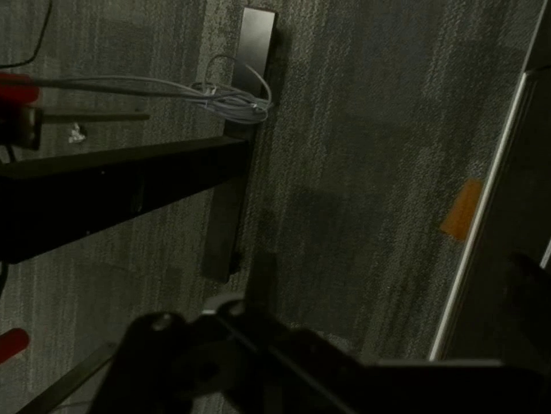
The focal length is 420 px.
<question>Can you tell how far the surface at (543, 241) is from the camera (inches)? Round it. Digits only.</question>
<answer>18</answer>
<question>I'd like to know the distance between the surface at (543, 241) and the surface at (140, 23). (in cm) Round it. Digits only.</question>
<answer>96</answer>
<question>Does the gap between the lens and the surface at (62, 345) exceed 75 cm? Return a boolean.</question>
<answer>true</answer>
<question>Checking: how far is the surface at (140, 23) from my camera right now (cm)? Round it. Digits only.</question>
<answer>102</answer>
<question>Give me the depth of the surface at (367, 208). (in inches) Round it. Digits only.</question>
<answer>38</answer>
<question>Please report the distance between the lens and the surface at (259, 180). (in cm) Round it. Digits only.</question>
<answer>102</answer>
